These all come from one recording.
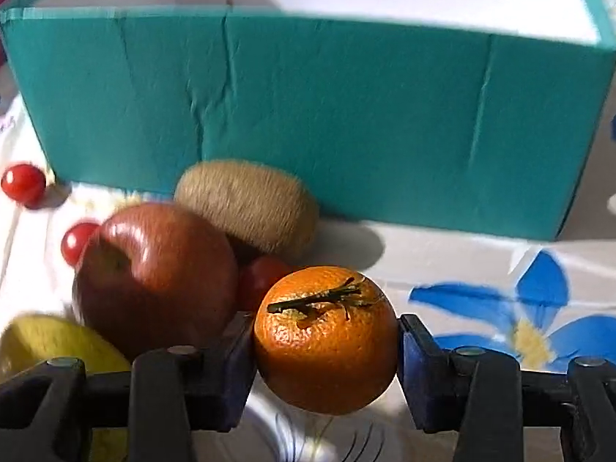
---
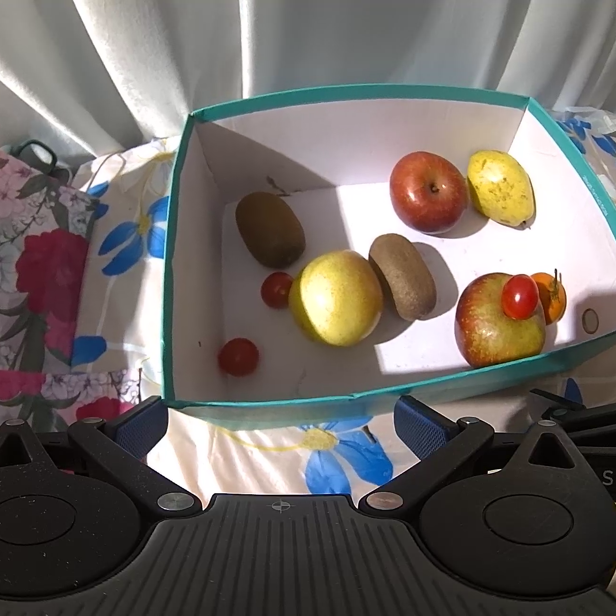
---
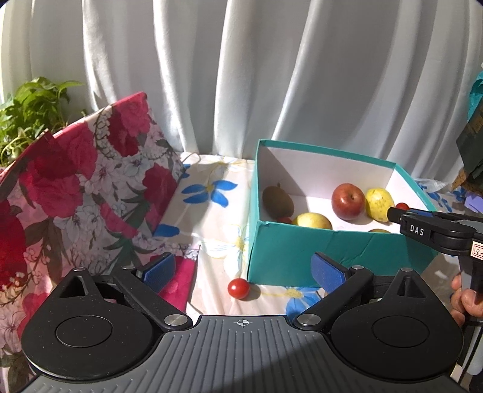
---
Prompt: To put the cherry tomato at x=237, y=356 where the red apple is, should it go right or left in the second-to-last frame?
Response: right

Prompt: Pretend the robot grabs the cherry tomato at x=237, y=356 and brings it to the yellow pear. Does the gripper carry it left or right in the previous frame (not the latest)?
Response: right

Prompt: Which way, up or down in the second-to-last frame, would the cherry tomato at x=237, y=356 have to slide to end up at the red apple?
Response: up

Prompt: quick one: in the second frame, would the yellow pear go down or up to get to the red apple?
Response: up

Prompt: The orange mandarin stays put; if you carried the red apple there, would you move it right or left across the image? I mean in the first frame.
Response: right

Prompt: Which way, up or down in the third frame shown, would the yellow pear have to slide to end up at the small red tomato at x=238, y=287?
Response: down

